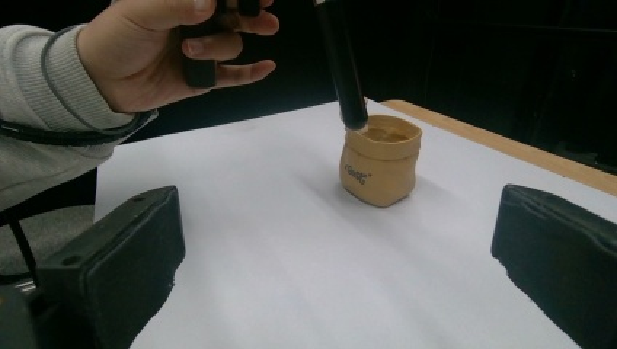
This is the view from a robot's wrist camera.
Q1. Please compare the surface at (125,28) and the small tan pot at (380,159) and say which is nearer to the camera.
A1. The surface at (125,28) is closer to the camera.

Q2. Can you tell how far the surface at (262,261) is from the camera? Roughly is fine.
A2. 27 cm, roughly.

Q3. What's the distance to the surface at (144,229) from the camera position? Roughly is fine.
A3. It's 7 cm away.

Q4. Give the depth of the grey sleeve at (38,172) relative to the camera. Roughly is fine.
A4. Looks like 26 cm.

